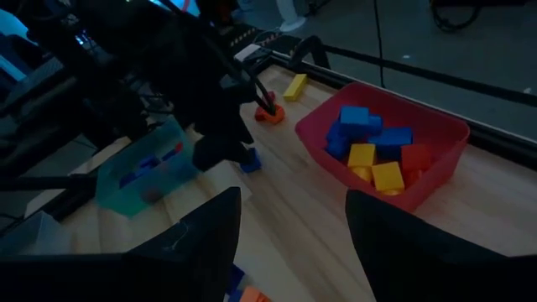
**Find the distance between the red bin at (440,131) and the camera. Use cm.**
32.3 centimetres

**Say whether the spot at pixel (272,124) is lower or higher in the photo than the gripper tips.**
higher

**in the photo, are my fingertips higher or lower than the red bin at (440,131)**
lower

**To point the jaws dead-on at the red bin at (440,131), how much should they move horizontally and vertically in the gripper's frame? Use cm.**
right: 19.2 centimetres / down: 3.4 centimetres

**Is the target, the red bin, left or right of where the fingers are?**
right

